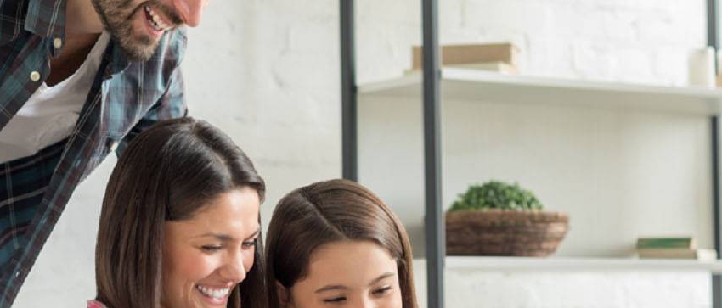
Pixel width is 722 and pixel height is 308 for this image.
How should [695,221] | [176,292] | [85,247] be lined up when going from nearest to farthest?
[176,292], [85,247], [695,221]

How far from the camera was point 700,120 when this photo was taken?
11.4 ft

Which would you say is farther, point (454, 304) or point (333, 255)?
point (454, 304)

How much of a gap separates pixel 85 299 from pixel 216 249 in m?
1.26

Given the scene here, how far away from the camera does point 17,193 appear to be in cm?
202

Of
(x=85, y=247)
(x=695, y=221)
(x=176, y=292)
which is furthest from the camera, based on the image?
(x=695, y=221)

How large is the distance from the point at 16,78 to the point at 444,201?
1472 millimetres

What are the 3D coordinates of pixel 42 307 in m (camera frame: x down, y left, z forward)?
(0.30, 0.61, 2.84)

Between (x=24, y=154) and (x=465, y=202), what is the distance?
3.76 feet

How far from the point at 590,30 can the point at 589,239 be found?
1.63 ft

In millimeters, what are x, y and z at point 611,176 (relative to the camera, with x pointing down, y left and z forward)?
(51, -584, 3356)

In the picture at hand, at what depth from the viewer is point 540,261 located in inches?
113

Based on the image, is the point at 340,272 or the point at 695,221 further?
the point at 695,221

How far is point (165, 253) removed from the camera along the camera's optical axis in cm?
167

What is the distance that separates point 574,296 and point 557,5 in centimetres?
68

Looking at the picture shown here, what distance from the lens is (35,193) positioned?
2.02 metres

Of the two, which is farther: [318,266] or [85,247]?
[85,247]

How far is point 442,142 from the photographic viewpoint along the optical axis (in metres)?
3.08

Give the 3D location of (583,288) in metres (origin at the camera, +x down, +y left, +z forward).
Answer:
(0.32, -0.53, 3.39)

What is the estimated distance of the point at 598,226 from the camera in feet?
11.0

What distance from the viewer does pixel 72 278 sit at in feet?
9.42

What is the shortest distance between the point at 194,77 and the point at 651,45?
3.80 ft

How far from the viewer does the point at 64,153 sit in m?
1.93
